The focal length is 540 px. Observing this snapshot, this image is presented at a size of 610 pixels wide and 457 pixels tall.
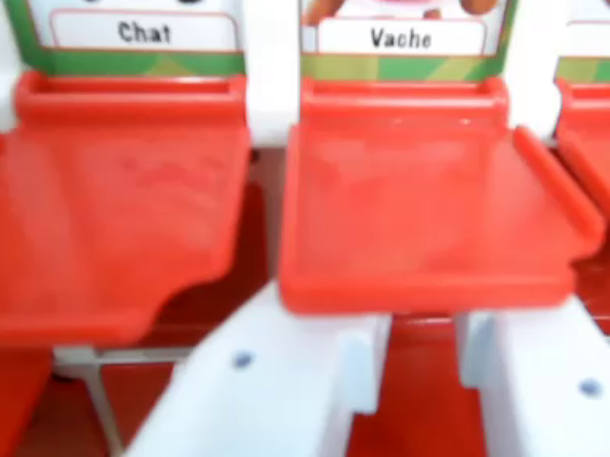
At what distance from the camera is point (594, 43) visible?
0.065 metres

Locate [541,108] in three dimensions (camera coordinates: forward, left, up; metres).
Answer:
(0.064, -0.029, 0.015)

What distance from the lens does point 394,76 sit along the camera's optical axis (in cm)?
6.9

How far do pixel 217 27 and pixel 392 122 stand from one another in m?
0.024

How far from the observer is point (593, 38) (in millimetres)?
65

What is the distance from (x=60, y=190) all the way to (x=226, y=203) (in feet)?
0.052

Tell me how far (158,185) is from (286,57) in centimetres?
2.1

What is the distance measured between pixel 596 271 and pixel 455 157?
4.2 centimetres

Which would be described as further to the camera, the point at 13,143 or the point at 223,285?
the point at 223,285

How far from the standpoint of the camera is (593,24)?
0.063m

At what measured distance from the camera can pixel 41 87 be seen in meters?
0.068

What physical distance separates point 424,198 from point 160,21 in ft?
0.127

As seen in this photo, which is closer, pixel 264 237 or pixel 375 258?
pixel 375 258

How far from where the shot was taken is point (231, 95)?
6.5cm

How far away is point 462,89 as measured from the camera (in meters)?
0.065

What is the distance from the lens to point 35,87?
66 mm

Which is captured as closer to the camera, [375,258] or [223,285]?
[375,258]

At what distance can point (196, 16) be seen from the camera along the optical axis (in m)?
0.064

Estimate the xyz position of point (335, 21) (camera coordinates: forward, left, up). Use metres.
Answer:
(0.065, -0.004, 0.025)

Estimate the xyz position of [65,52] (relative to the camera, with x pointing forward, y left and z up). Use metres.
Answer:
(0.069, 0.029, 0.022)
